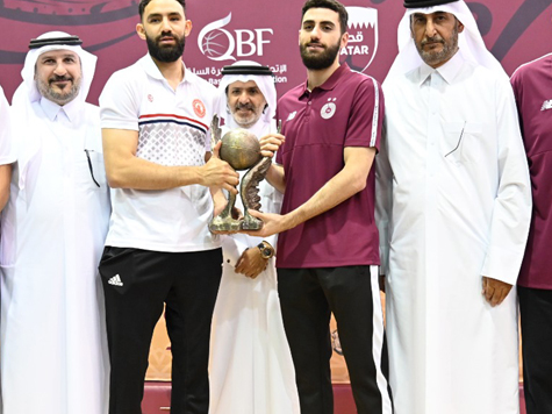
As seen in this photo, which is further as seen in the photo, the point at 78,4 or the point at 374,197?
the point at 78,4

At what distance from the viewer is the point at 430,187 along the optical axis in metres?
2.75

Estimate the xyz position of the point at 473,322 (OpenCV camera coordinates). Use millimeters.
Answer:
(711, 417, 2748)

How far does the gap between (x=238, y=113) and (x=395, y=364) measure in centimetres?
123

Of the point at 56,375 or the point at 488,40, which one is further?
the point at 488,40

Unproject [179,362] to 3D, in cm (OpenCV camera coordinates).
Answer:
(-37, 60, 290)

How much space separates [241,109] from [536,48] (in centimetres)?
381

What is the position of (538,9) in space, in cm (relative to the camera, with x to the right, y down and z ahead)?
(208, -156, 613)

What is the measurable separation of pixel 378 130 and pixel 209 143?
68 centimetres

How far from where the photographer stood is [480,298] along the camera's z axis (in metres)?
2.74

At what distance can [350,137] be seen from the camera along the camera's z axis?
2.77 m

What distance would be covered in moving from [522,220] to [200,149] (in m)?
1.22

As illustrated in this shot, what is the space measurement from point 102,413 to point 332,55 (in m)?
1.62

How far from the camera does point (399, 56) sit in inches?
116

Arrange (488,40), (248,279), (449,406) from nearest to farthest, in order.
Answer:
1. (449,406)
2. (248,279)
3. (488,40)

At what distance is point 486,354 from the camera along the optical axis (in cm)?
275

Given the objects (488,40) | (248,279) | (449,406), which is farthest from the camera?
(488,40)

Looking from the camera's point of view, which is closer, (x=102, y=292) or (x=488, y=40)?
(x=102, y=292)

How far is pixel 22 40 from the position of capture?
6410mm

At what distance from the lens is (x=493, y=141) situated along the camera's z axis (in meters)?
2.76

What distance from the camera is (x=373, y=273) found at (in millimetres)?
2827

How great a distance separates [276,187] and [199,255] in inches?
18.3

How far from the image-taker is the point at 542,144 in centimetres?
272
